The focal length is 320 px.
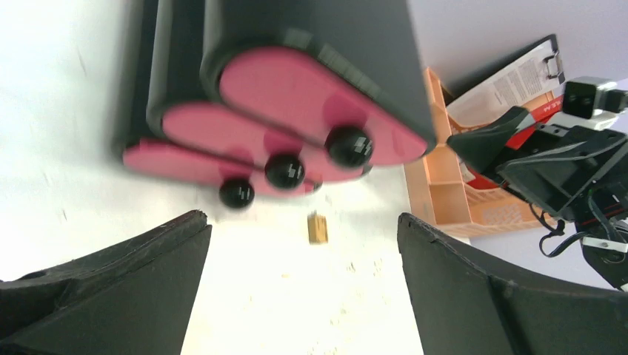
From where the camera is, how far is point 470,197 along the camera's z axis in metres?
0.736

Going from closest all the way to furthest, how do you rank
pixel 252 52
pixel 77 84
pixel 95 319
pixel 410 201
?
pixel 95 319
pixel 252 52
pixel 77 84
pixel 410 201

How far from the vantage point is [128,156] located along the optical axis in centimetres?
21.8

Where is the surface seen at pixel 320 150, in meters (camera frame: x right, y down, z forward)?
(0.006, -0.022, 0.232)

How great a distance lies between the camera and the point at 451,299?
0.296ft

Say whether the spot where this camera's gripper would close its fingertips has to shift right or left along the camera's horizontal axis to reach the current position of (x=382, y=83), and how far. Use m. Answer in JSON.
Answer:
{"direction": "right", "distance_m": 0.046}

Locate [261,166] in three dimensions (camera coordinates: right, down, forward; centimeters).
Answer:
(-4.1, -1.2, 25.8)

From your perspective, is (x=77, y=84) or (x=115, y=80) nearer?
(x=77, y=84)

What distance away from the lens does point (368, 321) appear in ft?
1.404

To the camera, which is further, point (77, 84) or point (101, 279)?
point (77, 84)

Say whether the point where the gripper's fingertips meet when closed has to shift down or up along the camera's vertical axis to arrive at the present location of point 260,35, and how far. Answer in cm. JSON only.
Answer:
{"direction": "up", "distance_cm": 8.0}

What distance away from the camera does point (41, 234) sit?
196 millimetres

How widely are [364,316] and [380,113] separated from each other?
323mm

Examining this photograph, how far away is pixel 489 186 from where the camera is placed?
0.707 metres

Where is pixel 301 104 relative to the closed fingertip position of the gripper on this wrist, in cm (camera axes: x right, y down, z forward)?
(-0.1, -5.9, 2.7)

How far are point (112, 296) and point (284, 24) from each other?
0.122 m

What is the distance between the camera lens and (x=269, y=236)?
1.105 ft

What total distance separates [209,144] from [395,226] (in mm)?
420

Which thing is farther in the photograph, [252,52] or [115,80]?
[115,80]

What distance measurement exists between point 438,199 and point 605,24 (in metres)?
0.444

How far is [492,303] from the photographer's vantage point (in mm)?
68

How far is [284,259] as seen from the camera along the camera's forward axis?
344mm

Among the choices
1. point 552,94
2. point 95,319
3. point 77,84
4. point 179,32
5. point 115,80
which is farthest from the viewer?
point 552,94

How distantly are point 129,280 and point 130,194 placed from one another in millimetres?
181

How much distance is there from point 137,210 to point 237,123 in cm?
11.7

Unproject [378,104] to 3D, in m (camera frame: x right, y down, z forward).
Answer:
(0.038, -0.045, 0.185)

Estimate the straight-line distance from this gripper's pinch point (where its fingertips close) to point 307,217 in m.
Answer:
0.243
